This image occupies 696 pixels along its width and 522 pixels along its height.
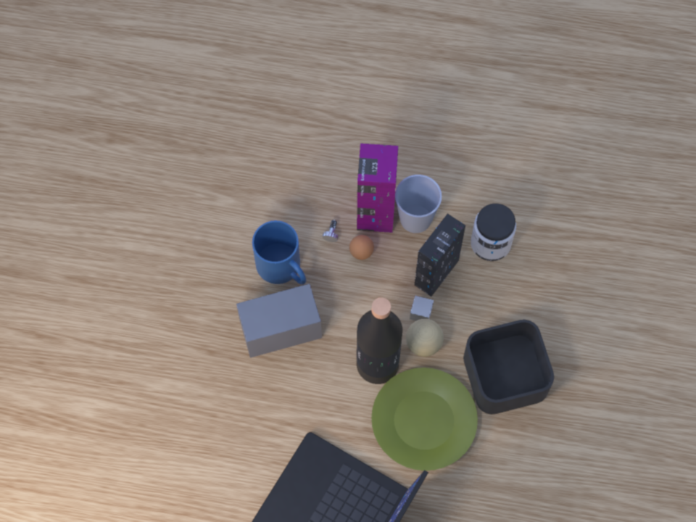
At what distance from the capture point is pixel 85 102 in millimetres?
2749

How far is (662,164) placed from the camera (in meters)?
2.700

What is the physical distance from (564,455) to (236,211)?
0.742 m

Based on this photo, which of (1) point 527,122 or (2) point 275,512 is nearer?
(2) point 275,512

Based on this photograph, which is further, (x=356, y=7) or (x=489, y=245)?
(x=356, y=7)

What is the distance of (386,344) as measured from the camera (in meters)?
2.360

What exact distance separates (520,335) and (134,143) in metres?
0.807

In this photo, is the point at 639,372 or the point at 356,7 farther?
the point at 356,7

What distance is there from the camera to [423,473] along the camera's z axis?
7.499 ft

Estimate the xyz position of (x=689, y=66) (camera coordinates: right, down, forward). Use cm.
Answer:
(65.9, -37.5, 277.7)

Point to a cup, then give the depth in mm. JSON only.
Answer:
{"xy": [417, 202], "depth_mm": 2658}

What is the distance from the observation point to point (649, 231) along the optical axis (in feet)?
8.695

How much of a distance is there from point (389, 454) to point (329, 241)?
1.365 ft

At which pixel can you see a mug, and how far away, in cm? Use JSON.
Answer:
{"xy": [278, 253], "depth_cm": 263.0}

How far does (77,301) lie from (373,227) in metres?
0.552

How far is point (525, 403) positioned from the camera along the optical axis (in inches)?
98.67

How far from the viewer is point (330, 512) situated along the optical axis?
2446mm

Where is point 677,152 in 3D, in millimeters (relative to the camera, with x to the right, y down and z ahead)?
(620, -204, 2709)

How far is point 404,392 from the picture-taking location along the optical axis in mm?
2530
